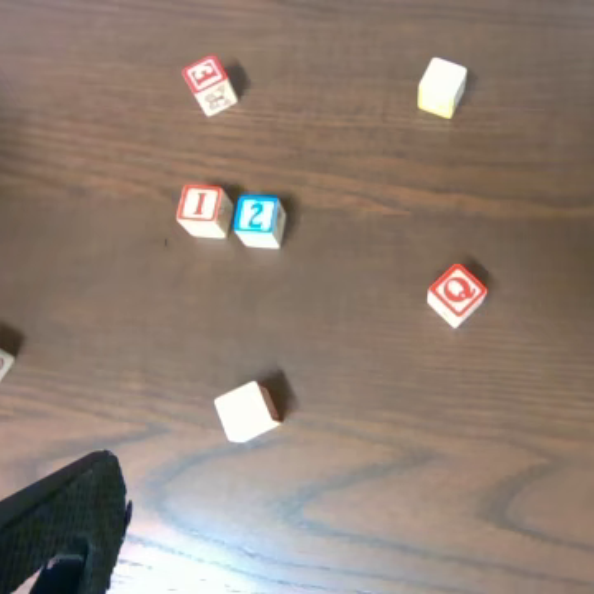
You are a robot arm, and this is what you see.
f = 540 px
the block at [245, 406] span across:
3.6 centimetres
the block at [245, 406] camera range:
35.8 centimetres
